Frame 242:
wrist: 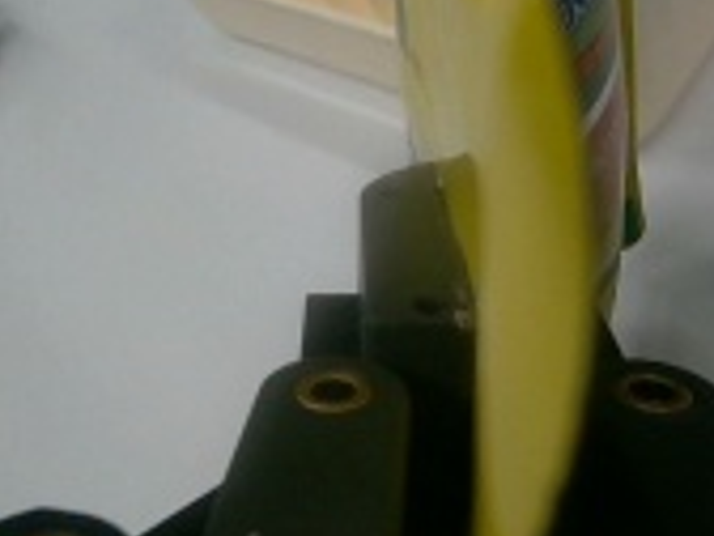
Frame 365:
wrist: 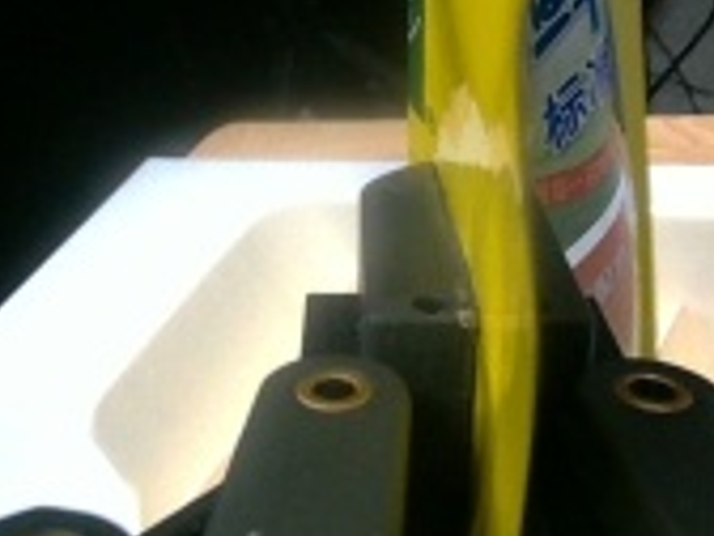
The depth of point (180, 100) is 140.6 centimeters.
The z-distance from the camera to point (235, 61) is 148.3 centimeters.
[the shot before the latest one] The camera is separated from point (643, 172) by 28.4 centimeters.
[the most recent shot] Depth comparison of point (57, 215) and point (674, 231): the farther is point (57, 215).
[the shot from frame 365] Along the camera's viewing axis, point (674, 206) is 41.9 centimeters out.
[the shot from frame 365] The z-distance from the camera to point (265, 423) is 7.0 centimeters.
